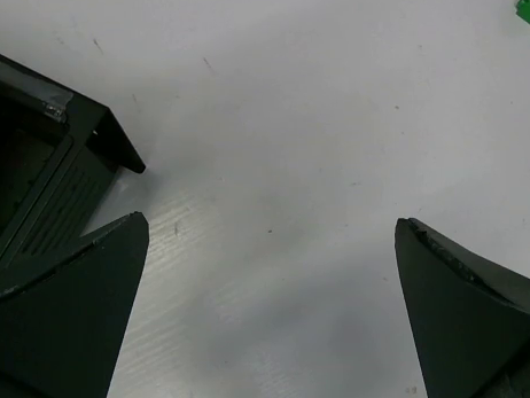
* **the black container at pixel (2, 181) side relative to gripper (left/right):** left
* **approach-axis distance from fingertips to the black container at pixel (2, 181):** 0.10 metres
